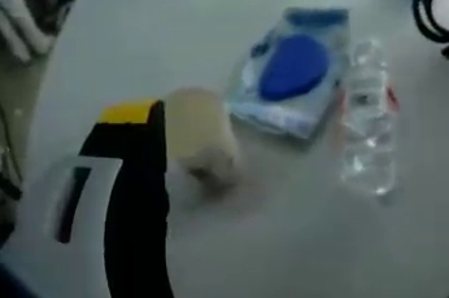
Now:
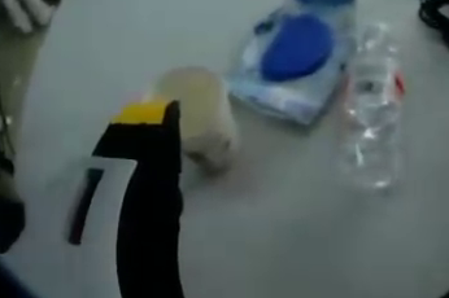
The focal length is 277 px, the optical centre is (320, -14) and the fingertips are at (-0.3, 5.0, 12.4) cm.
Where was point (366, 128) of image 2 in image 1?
[363, 139]
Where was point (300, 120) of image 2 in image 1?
[299, 135]
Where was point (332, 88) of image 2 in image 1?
[328, 104]
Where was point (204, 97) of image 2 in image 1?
[205, 116]
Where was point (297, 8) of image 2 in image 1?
[290, 29]
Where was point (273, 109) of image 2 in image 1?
[272, 126]
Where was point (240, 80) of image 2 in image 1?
[240, 101]
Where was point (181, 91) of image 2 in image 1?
[181, 109]
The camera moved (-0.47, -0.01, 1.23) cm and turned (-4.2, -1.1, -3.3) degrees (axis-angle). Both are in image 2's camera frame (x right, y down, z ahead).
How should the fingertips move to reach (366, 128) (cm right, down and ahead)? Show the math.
Match in image 1: (363, 139)
Lens distortion: too large to triangulate
Depth ~ 19.0 cm
Right of the camera ~ 3.5 cm
Down from the camera ~ 10.9 cm
Offset = (right, down, depth) - fingertips = (3.5, 10.9, 19.0) - (-0.3, 5.0, 12.4) = (3.8, 5.9, 6.6) cm
Would closing now pinch that exact spot? no
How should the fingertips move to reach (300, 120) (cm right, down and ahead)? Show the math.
Match in image 1: (299, 135)
Lens distortion: too large to triangulate
Depth ~ 22.7 cm
Right of the camera ~ -1.8 cm
Down from the camera ~ 12.0 cm
Offset = (right, down, depth) - fingertips = (-1.8, 12.0, 22.7) - (-0.3, 5.0, 12.4) = (-1.5, 7.0, 10.3) cm
Would closing now pinch that exact spot? no
